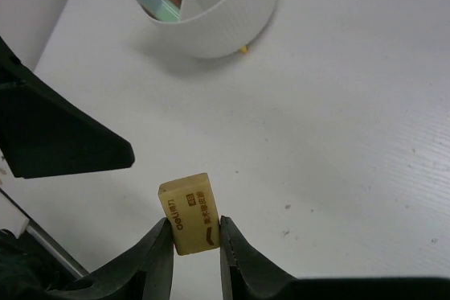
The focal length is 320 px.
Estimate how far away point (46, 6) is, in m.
0.57
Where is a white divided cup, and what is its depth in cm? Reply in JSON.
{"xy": [222, 19], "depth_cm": 31.6}
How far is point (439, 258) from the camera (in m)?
0.27
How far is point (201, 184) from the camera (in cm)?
13.3
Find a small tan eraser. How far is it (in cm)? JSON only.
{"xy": [186, 197], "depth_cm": 13.5}
